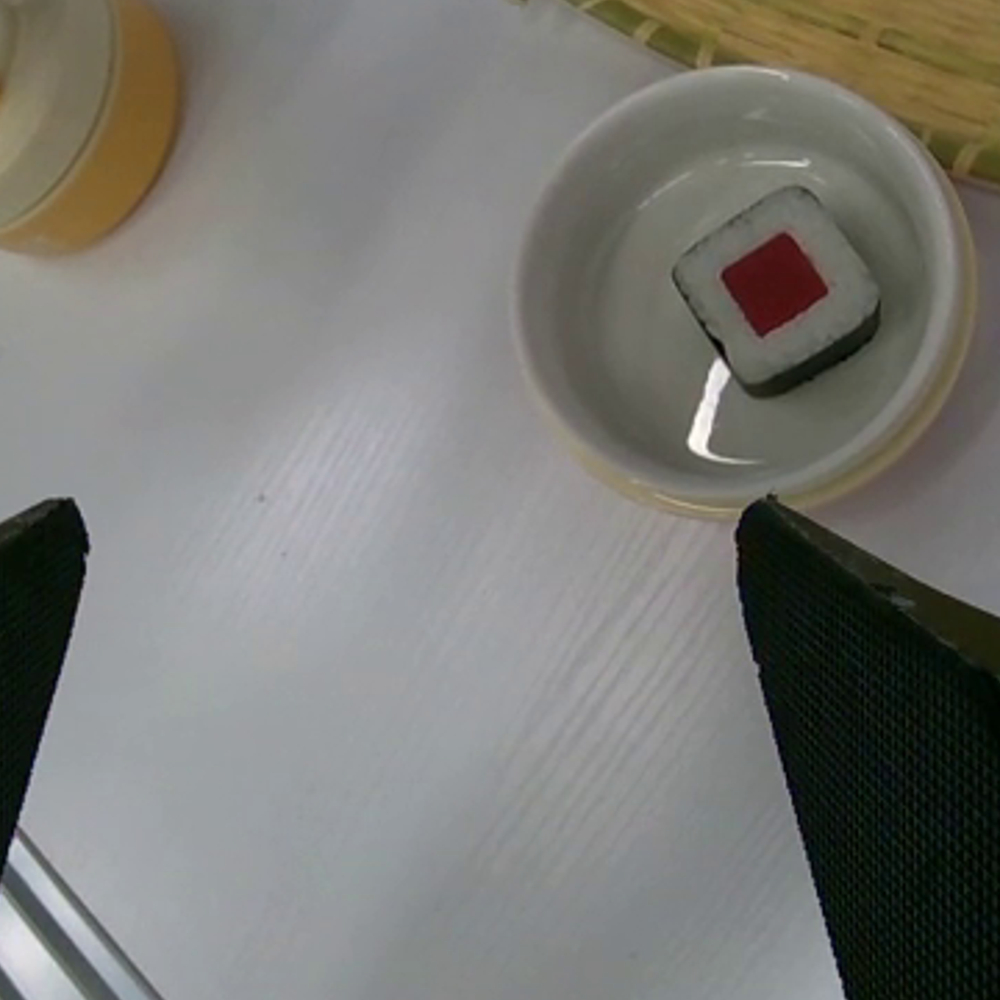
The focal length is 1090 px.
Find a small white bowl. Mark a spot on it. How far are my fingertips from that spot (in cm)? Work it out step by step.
Where the fingertips would meet: pixel (402, 518), depth ≈ 14.9 cm
Small white bowl: pixel (631, 381), depth ≈ 31.2 cm
Forward = object depth - fingertip depth = 31.2 - 14.9 = 16.3 cm
Right of the fingertips ≈ 6.1 cm
Down from the fingertips ≈ -1.7 cm
Distance = sqrt(forward^2 + right^2 + down^2) = sqrt(16.3^2 + 6.1^2 + (-1.7)^2) = 17.5 cm
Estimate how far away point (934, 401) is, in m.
0.252
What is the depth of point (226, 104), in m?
0.412
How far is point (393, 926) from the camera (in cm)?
33.1
